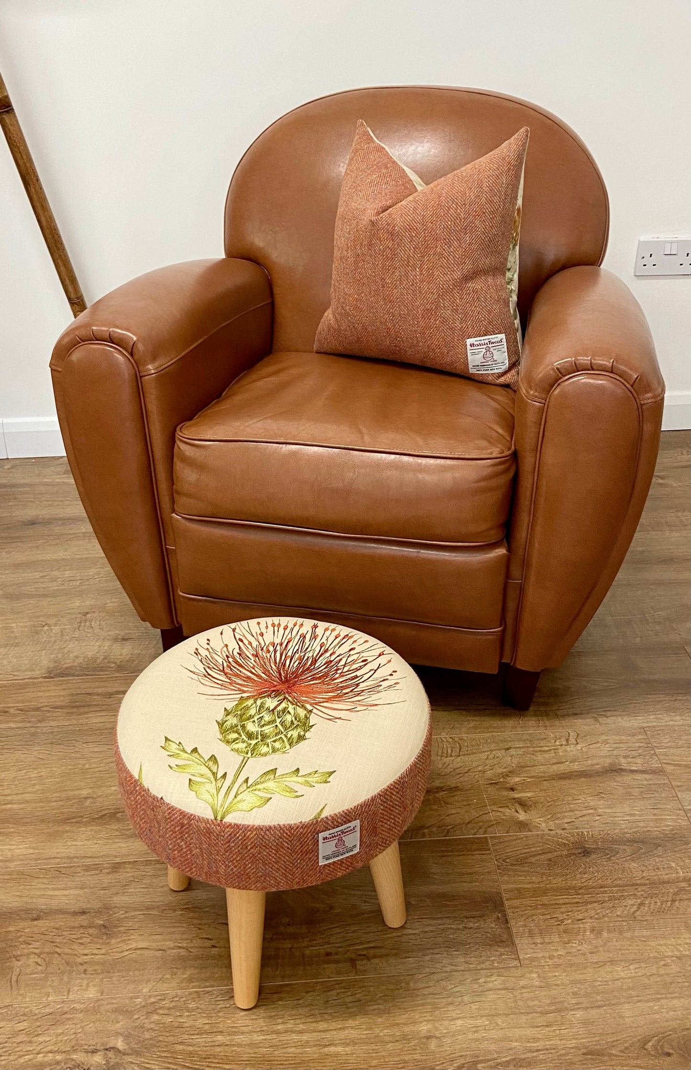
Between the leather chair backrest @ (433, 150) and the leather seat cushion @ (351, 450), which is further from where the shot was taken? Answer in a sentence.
The more distant is the leather chair backrest.
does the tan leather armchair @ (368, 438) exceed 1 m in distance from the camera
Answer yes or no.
yes
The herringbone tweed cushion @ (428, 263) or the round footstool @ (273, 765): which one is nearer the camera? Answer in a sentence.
Pretty sure it's the round footstool.
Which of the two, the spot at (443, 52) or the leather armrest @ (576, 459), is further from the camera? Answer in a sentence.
The spot at (443, 52) is the farther one.
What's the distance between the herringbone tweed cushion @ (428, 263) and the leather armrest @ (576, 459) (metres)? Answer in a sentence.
They're about 0.43 m apart.
